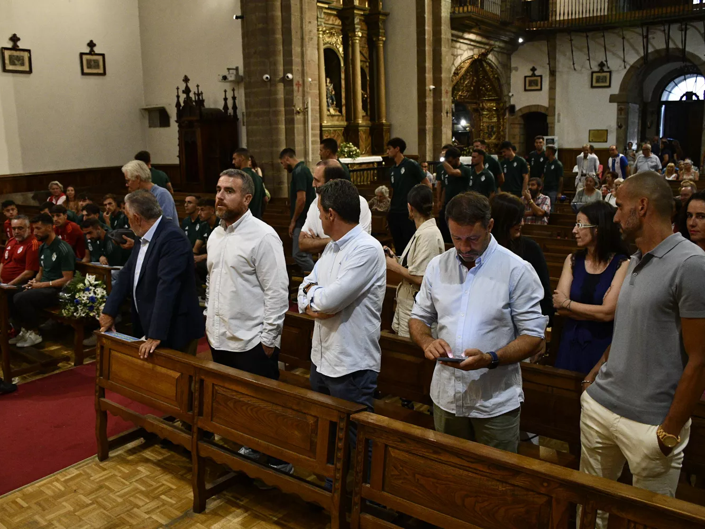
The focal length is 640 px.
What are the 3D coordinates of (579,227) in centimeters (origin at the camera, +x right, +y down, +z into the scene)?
(108, -17, 306)

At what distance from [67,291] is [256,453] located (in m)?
2.78

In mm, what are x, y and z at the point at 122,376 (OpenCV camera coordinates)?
(-1341, 654, 3722)

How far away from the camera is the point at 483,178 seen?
7365mm

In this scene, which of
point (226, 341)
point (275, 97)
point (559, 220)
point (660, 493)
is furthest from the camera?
point (275, 97)

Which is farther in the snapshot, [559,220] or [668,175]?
[668,175]

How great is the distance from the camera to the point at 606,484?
201 centimetres

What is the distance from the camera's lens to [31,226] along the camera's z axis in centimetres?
695

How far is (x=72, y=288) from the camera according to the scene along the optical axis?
18.0 ft

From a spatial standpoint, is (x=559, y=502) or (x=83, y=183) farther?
(x=83, y=183)

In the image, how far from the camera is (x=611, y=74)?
62.1 ft

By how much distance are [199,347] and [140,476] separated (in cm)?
219

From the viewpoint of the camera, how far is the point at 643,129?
20.5 metres

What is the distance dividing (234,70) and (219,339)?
35.0 ft

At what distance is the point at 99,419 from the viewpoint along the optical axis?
383cm

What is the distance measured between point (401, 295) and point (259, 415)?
129cm

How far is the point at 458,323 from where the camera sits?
2.44 meters

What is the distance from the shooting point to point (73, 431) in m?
4.25

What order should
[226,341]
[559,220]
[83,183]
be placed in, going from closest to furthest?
[226,341]
[559,220]
[83,183]

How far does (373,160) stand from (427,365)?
1119cm

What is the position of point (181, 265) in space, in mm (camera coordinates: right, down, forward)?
(-928, 7, 3452)

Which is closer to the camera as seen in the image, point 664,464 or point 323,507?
point 664,464

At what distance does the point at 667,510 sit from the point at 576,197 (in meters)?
7.04
